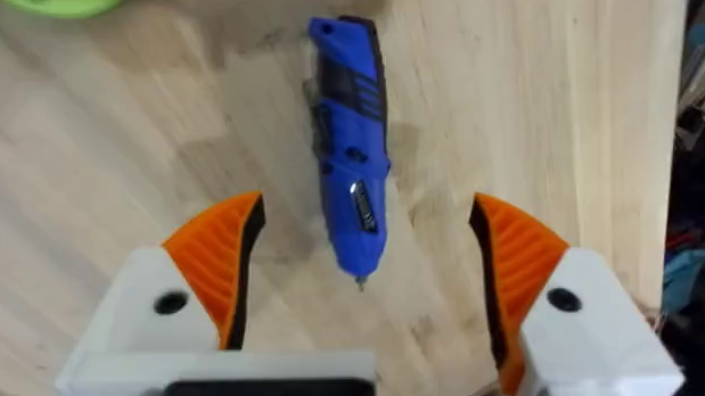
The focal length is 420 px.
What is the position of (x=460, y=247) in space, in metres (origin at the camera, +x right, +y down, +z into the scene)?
(0.112, 0.052, 0.432)

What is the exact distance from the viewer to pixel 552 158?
1.369ft

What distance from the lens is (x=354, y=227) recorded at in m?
0.32

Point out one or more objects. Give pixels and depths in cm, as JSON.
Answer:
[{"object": "screwdriver", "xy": [353, 165], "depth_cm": 29.4}]

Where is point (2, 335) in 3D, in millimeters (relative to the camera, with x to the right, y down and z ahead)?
(-254, 100, 308)

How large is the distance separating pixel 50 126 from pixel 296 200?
16.8cm

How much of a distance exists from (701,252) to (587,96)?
1546mm

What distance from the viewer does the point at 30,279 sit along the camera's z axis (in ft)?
0.97

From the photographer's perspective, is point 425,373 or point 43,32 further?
point 425,373

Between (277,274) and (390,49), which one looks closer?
(390,49)

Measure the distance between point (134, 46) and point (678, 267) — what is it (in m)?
1.76

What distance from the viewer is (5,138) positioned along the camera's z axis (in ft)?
0.82

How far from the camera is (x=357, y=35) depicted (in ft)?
0.83

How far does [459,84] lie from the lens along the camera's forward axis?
339mm

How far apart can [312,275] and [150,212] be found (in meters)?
0.15

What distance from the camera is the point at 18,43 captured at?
0.760 feet

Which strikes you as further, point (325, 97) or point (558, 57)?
point (558, 57)

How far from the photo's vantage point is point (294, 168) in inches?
12.80
